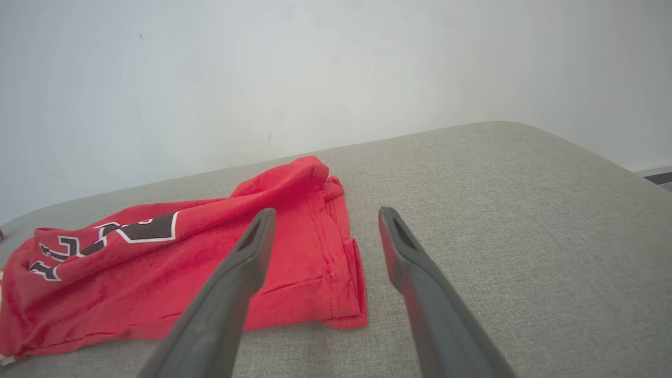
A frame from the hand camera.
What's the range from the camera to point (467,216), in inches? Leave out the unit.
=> 9.3
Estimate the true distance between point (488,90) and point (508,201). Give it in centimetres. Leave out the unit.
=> 44.0
